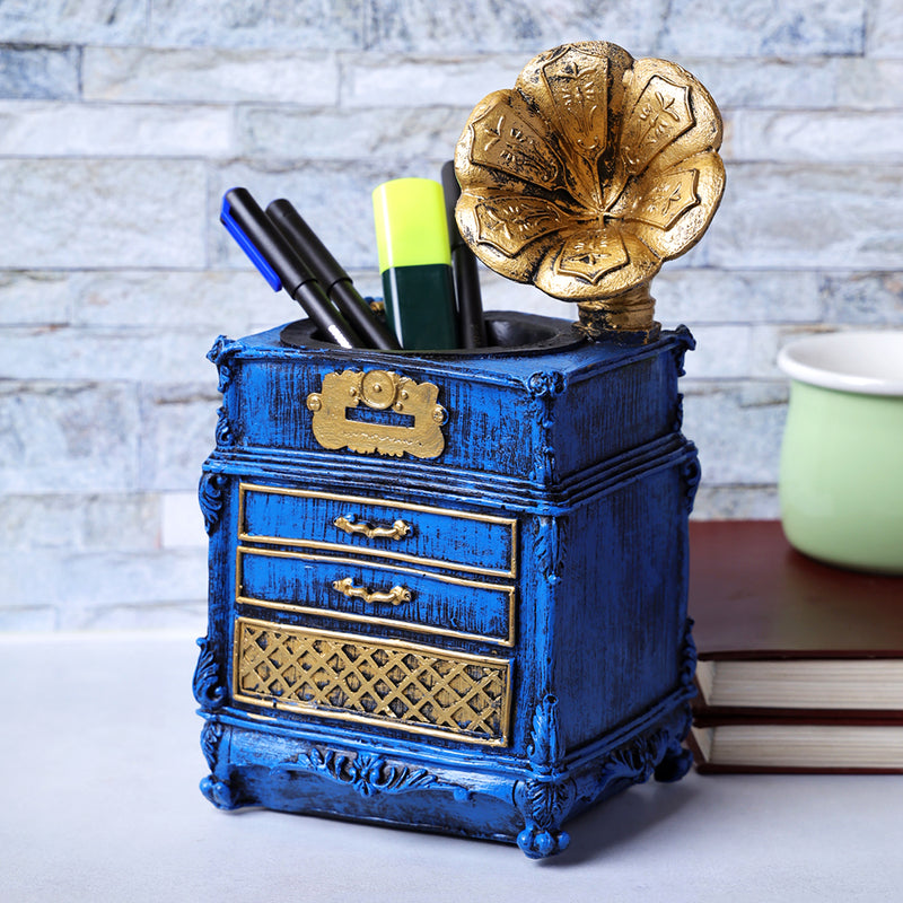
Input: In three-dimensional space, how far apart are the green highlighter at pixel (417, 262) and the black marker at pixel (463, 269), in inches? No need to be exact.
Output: 1 inch.
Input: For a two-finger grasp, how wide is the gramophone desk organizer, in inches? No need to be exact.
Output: 6 inches.
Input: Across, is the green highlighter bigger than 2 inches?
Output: No.
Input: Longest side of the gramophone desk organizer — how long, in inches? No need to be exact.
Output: 10 inches.
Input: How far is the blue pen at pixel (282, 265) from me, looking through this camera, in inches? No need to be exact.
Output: 26 inches.
